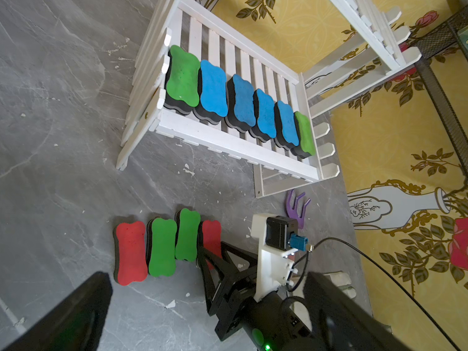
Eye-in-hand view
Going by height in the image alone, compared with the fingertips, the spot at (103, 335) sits lower.
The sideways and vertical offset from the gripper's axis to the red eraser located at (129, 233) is 9.8cm to the left and 10.8cm down.
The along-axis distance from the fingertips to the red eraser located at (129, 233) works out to 14.4cm.
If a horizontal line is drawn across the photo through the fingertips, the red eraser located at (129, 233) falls above it.
